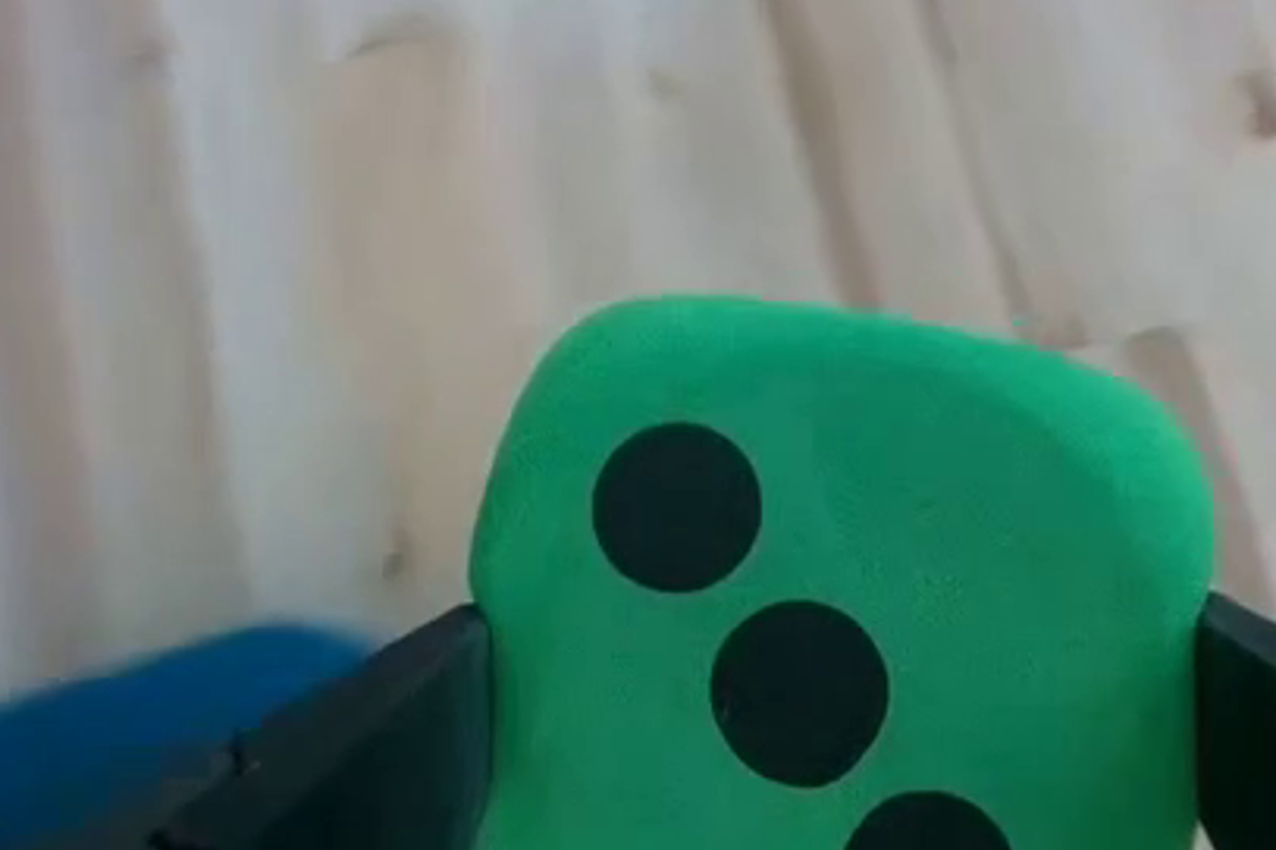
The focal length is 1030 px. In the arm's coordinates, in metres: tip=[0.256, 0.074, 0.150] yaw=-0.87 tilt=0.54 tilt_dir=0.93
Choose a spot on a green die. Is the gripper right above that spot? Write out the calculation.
Green die: pixel (848, 547)
Going straight down, the gripper lands at: (855, 657)
Gap right in the image ≈ 0.000 m
Gap up in the image ≈ 0.011 m
Image right, in the arm's axes = (cos(yaw), sin(yaw)) = (cos(-0.87), sin(-0.87)) = (0.645, -0.764)
Image up, in the arm's axes = (-sin(yaw), cos(yaw)) = (0.764, 0.645)
Move = gap right × image right + gap up × image up = 0.000 × (0.645, -0.764) + 0.011 × (0.764, 0.645) = (0.008, 0.007) m
New position = tip + move = (0.256, 0.074) + (0.008, 0.007) = (0.264, 0.081) m
Length of the move = √(0.008² + 0.007²) = 0.011 m
Lined up (within 0.02 m)? 0.011 < 0.02, so yes
